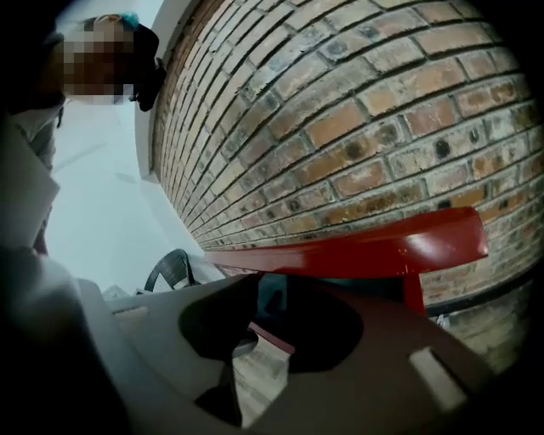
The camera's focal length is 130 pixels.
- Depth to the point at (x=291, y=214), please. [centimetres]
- approximately 35.9 cm
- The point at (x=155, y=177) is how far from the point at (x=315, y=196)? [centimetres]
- approximately 147.0 cm
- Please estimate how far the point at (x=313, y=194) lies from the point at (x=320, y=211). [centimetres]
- approximately 4.7 cm
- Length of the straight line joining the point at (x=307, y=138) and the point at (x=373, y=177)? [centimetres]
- approximately 15.3 cm
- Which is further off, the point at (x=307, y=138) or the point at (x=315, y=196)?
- the point at (x=315, y=196)
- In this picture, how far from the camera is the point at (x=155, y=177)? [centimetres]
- approximately 98.9 cm
